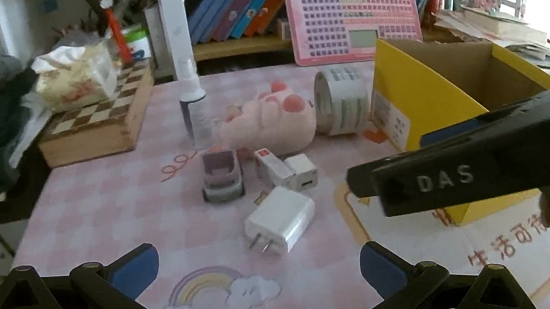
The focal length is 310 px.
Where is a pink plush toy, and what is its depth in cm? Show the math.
Position in the image: (279, 122)
Opposite edges: (227, 112), (315, 122)
Size in the image = sqrt((315 - 227)**2 + (122 - 112)**2) = 89 px
Real size ~ 9.9 cm
Depth = focal length * real size / size in the image = 310 * 9.9 / 89 = 34.5 cm
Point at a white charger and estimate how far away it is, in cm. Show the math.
Position in the image: (279, 222)
Opposite edges: (260, 245), (300, 193)
Size in the image = sqrt((300 - 260)**2 + (245 - 193)**2) = 66 px
Real size ~ 5.8 cm
Depth = focal length * real size / size in the image = 310 * 5.8 / 66 = 27.2 cm
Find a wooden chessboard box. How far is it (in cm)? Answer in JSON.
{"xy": [107, 128], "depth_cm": 37.7}
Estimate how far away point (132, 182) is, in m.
0.35
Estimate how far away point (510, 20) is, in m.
0.52
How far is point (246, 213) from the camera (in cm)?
30.3
